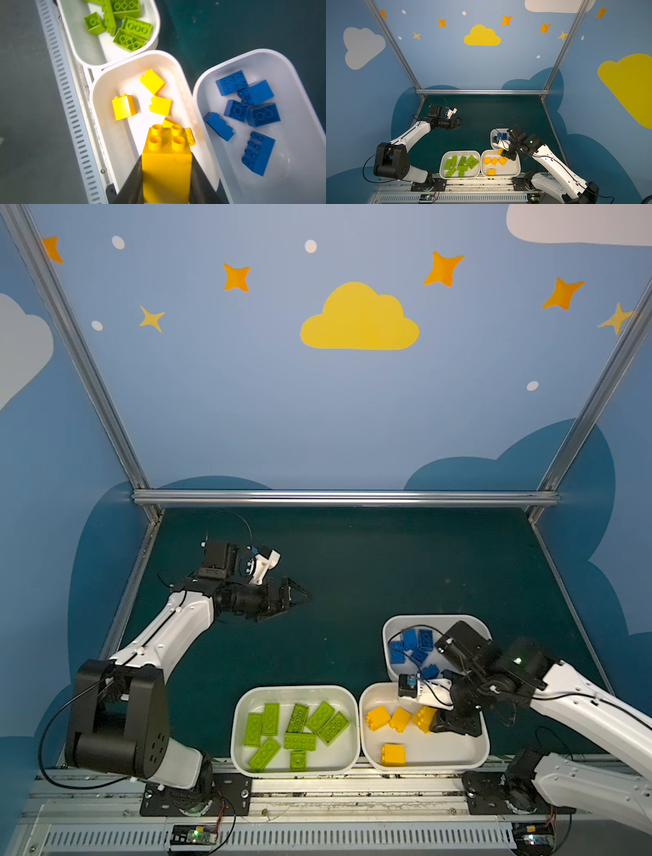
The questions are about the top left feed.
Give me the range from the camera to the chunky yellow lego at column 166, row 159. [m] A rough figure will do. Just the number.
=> 0.07
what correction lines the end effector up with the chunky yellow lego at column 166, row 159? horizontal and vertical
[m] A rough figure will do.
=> right 0.00, then up 0.02
